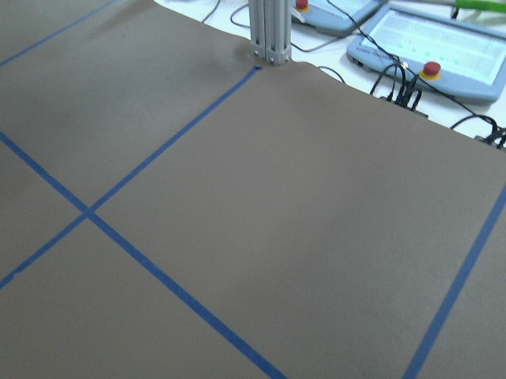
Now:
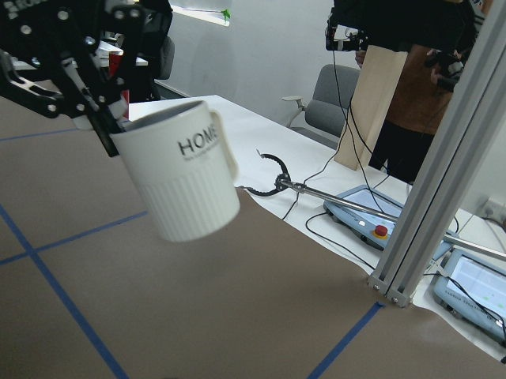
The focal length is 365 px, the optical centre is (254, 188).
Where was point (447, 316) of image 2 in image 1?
[357, 71]
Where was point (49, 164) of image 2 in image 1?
out of view
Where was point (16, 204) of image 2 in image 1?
out of view
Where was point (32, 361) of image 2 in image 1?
out of view
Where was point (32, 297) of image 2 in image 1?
out of view
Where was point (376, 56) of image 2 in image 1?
out of view
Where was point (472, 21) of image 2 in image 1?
out of view
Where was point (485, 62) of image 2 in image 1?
out of view
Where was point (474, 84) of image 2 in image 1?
out of view
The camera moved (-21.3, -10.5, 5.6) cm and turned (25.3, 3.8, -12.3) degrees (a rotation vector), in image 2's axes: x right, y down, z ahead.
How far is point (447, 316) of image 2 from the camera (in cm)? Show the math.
In image 1: (357, 71)
Lens distortion: small
With the camera's turn undone = (357, 71) rotated by (-25.3, -3.8, 12.3) degrees = (333, 257)
Parallax in x = 333 - 447 = -114 px
Pixels from centre = 333 - 254 = 79 px
Depth = (focal length · move right - pixels from centre · move ahead) / parallax = (365 · (-21.3) - 79 · 5.6) / (-114) = (-7774.5 - 442.4) / (-114) = -8216.9 / (-114) = 72.1 cm
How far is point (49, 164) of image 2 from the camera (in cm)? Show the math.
In image 1: out of view, so can't triangulate
Depth by eye ≈ 76.3 cm
